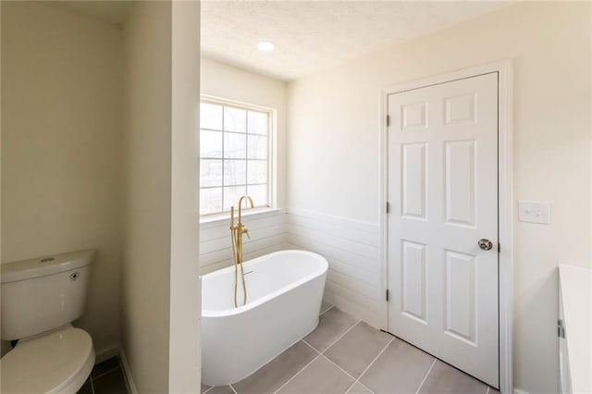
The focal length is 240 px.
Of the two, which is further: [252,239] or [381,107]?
[252,239]

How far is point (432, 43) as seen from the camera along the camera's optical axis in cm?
185

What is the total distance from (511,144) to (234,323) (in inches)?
83.0

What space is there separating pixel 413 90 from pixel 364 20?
2.12ft

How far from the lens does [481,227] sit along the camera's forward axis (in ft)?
5.53

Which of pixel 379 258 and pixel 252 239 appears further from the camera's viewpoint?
pixel 252 239

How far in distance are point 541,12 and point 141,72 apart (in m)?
2.32

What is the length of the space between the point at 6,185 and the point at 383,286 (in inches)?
109

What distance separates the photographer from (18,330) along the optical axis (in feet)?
4.58

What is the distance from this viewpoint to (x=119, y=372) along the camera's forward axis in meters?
1.73

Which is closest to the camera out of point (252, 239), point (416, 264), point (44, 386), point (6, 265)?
point (44, 386)

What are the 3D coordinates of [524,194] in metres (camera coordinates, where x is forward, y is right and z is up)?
(1.52, 1.42, 0.01)

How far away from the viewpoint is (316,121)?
8.88 feet

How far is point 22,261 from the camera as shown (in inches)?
58.4

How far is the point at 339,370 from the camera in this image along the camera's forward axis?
1.79 m

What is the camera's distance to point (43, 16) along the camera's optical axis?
1517 mm

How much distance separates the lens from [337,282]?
2.60 metres

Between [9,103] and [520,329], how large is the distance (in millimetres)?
3401

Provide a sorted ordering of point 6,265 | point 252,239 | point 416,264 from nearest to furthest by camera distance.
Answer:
point 6,265 < point 416,264 < point 252,239

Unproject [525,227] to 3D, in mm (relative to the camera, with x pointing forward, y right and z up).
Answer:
(1521, 1432, -193)

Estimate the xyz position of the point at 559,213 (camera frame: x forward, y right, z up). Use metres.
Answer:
(1.41, 1.52, -0.09)

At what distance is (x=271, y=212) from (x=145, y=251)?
1.68 meters

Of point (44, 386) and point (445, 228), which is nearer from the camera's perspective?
point (44, 386)
